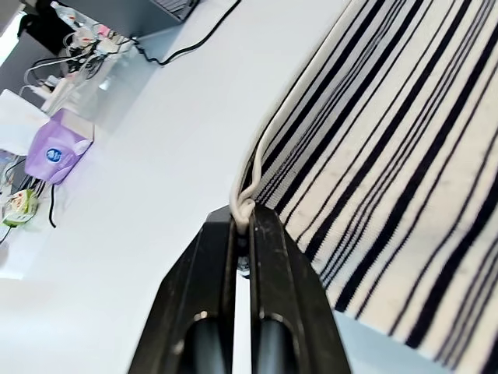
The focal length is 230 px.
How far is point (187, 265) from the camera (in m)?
0.063
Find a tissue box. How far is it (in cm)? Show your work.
Location: (59, 144)
Endpoints: (34, 177), (79, 118)
Span in pixels = √((79 - 34)² + (177 - 118)²) = 74 px
Real span ≈ 14.7 cm
Depth = focal length × real span / span in pixels = 230 × 14.7 / 74 = 45.7 cm
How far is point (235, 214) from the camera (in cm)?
8.2
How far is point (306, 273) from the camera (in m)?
0.061
